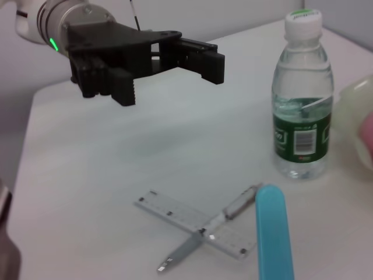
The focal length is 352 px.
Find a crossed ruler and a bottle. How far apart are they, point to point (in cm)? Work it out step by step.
Crossed ruler: pixel (169, 206), depth ≈ 40.1 cm
Bottle: pixel (302, 99), depth ≈ 33.8 cm
Gap across the image ≈ 17.3 cm
Depth gap = 40.1 − 33.8 = 6.3 cm
Straight-line distance = √(gap across the image² + depth gap²) = √(17.3² + 6.3²) = 18.4 cm
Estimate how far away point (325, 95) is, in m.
0.339
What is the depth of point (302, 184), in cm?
39.6
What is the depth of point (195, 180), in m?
0.429
